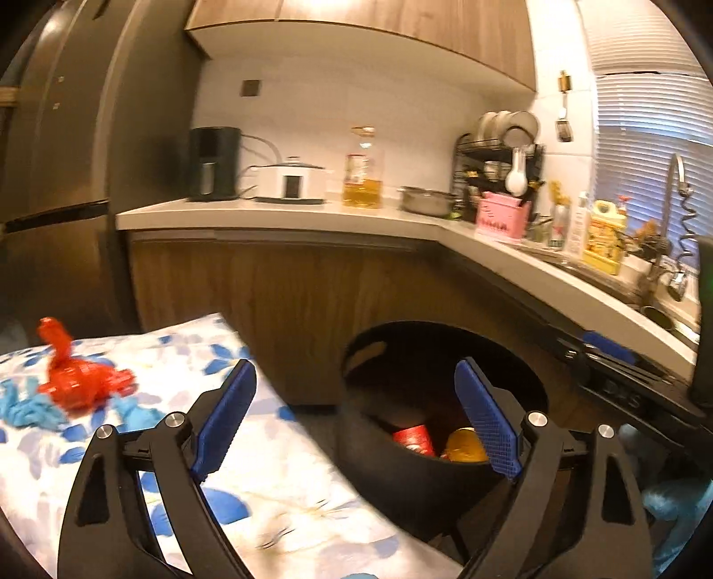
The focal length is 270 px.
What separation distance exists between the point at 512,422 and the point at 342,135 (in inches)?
50.91

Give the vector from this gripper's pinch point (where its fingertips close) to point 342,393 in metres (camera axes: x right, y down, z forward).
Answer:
(-0.009, 0.048, 0.083)

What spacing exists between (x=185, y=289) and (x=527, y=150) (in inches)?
54.28

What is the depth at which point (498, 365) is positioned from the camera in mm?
307

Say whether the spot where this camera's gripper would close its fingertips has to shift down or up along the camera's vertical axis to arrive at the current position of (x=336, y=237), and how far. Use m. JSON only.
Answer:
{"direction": "up", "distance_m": 0.184}

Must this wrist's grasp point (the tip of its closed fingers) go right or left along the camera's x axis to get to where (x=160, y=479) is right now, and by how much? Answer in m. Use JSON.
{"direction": "left", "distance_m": 0.047}

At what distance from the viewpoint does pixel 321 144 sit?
3.650ft

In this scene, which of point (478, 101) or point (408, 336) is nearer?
point (408, 336)

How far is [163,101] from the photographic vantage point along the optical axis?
64.0cm

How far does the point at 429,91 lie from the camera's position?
1078 mm

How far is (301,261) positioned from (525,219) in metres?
0.68

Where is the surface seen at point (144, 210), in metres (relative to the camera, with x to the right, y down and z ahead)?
(-0.651, -0.252, 0.642)

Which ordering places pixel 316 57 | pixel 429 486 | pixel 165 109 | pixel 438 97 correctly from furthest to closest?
pixel 438 97 > pixel 316 57 > pixel 165 109 > pixel 429 486

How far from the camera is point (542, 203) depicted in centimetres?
92.6

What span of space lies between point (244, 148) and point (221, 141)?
0.701 ft

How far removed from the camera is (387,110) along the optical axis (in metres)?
1.10

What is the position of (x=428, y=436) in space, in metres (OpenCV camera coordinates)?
(0.115, 0.226, 0.377)

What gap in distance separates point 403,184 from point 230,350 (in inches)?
45.03

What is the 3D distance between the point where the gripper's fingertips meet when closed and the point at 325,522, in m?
0.15

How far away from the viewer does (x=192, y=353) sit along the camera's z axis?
0.35 m

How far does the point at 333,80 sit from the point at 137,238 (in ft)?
3.48

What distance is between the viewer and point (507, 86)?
87.6 cm

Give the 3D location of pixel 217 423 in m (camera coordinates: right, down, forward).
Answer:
(-0.043, 0.041, 0.071)

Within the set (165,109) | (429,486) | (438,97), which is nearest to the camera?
(429,486)

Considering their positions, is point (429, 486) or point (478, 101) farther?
point (478, 101)

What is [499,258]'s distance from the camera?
0.49 m

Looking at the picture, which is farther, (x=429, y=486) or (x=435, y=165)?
(x=435, y=165)
